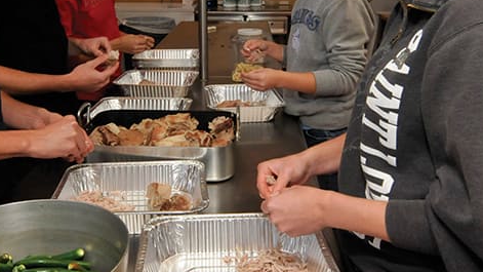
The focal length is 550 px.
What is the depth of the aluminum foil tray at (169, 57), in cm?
315.2
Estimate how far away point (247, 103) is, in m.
2.396
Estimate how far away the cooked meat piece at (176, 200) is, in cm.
132.2
